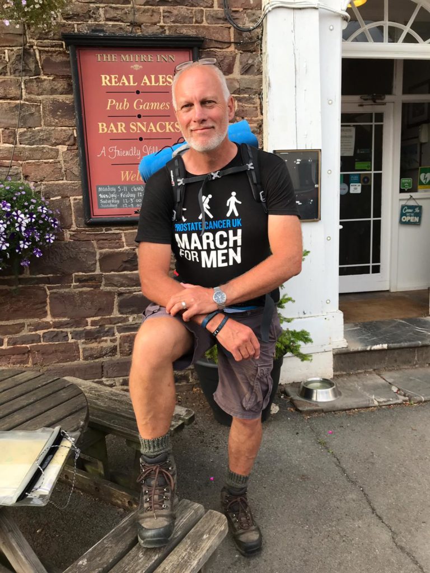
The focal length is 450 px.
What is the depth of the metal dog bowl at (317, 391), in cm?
367.0
